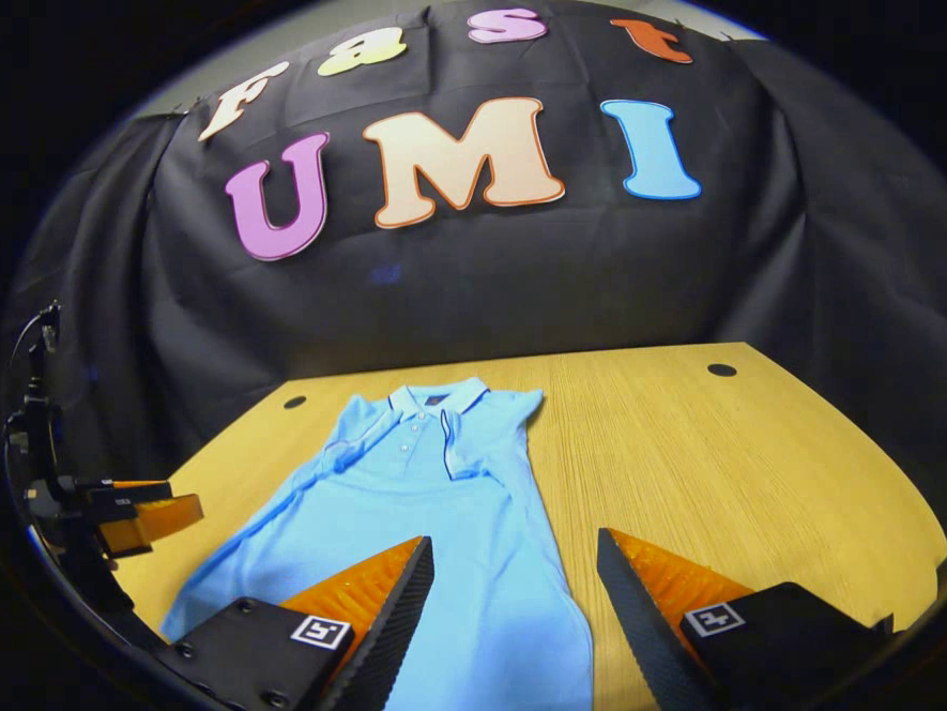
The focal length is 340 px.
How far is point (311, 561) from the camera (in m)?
0.260
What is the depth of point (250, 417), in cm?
59.1
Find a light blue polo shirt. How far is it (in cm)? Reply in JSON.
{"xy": [419, 469], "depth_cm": 38.8}
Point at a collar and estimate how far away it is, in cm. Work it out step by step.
Position in the image: (458, 394)
Edge pixels: (390, 405), (483, 393)
Apparent size = sqrt((483 - 390)^2 + (405 - 393)^2) = 94 px
Real size: about 15.6 cm
Distance from the camera = focal length * real size / apparent size = 340 * 15.6 / 94 = 56.4 cm
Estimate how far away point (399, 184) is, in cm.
49.3
